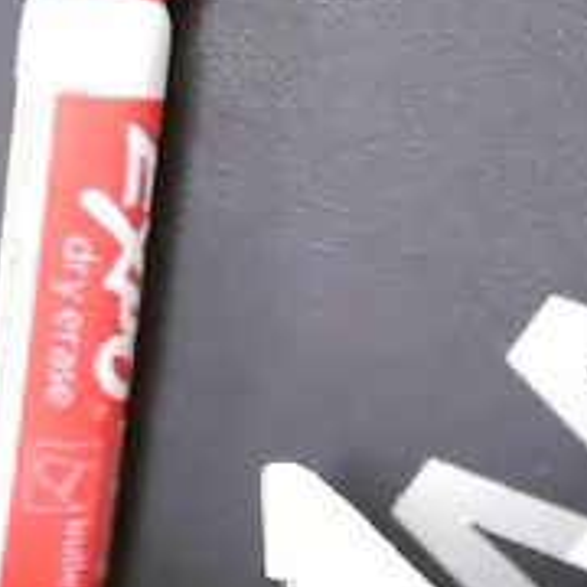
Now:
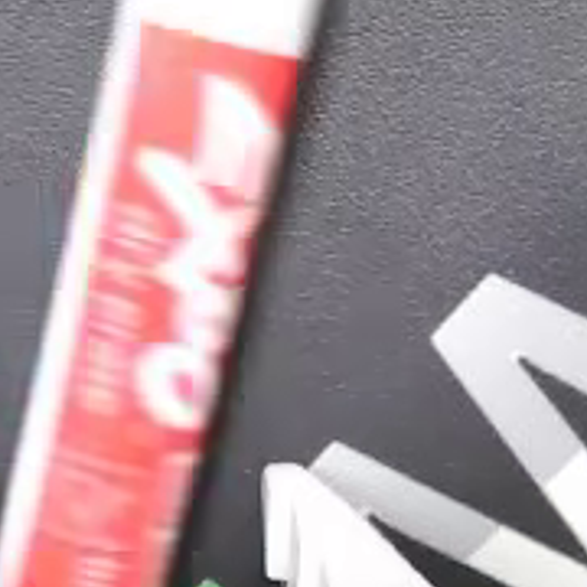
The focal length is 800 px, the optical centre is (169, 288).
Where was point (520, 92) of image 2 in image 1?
[556, 135]
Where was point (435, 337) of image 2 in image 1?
[510, 356]
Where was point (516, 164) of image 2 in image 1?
[562, 197]
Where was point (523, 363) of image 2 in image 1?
out of view
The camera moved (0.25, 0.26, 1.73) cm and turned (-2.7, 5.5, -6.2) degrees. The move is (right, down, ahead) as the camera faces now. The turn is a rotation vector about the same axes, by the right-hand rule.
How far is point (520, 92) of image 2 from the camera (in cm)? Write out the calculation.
Same point in image 1: (556, 135)
Lens distortion: small
Without the rotation = (556, 135) rotated by (2.7, -5.5, 6.2) degrees = (484, 140)
Parallax in y = 140 - 92 = 48 px
Pixels from centre = 140 - 288 = -148 px
Depth = (focal length × move down - pixels from centre × move ahead) / parallax = (800 × 0.26 - (-148) × 1.73) / 48 = (208 - (-256.04)) / 48 = 464.04 / 48 = 9.7 cm
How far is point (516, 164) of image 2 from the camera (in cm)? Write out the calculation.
Same point in image 1: (562, 197)
Lens distortion: small
Without the rotation = (562, 197) rotated by (2.7, -5.5, 6.2) degrees = (482, 201)
Parallax in y = 201 - 164 = 37 px
Pixels from centre = 201 - 288 = -87 px
Depth = (focal length × move down - pixels from centre × move ahead) / parallax = (800 × 0.26 - (-87) × 1.73) / 37 = (208 - (-150.51)) / 37 = 358.51 / 37 = 9.7 cm
